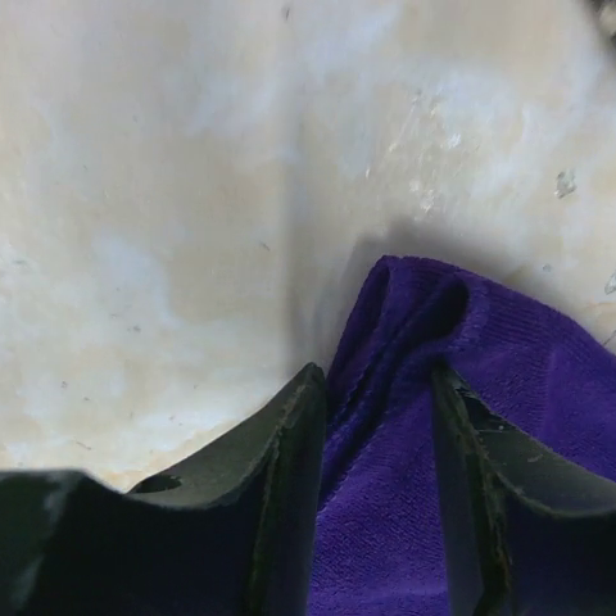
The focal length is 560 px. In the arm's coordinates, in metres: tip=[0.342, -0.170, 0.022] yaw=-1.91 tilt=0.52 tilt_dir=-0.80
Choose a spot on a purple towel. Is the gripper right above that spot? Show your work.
Purple towel: at (434, 315)
Going straight down, the gripper lands at: (377, 379)
Gap right in the image ≈ 0.014 m
Gap up in the image ≈ 0.018 m
Image right, in the arm's axes = (cos(yaw), sin(yaw)) = (cos(-1.91), sin(-1.91)) = (-0.333, -0.943)
Image up, in the arm's axes = (-sin(yaw), cos(yaw)) = (0.943, -0.333)
Move = gap right × image right + gap up × image up = 0.014 × (-0.333, -0.943) + 0.018 × (0.943, -0.333) = (0.012, -0.019) m
New position = tip + move = (0.342, -0.170) + (0.012, -0.019) = (0.354, -0.189) m
Length of the move = √(0.012² + (-0.019)²) = 0.022 m
Lined up (within 0.02 m)? 0.022 ≥ 0.02, so no
